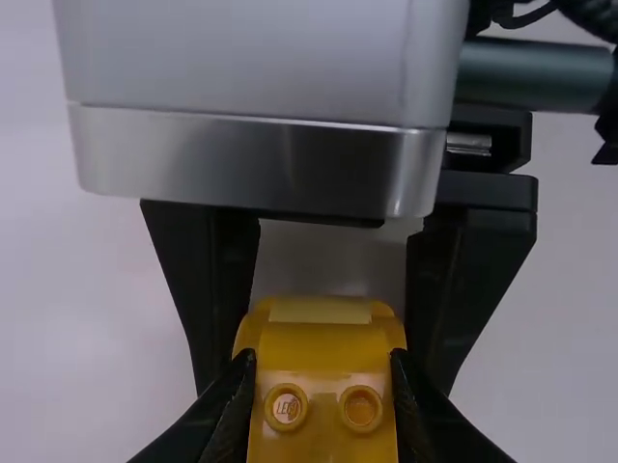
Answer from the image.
Between the point at <342, 424> and the point at <121, 245>, the greater distance from the camera belongs to the point at <121, 245>.
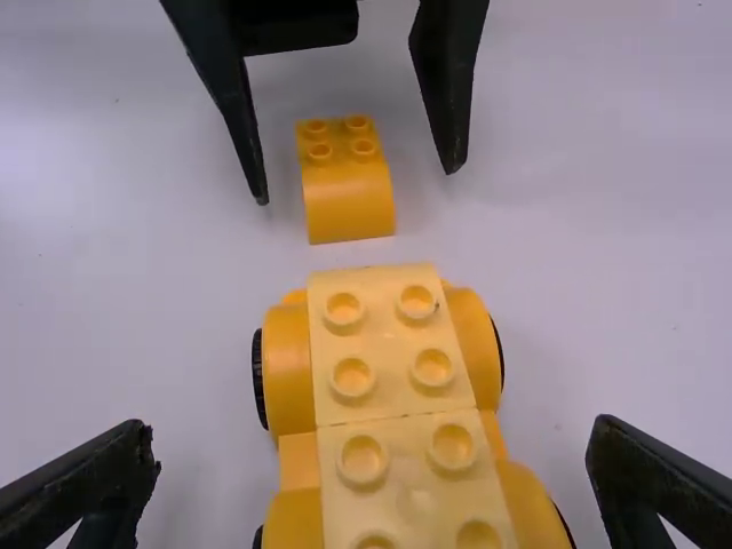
Between the point at <348, 25> and the point at <519, 389>, the greater distance from the camera belongs to the point at <348, 25>.
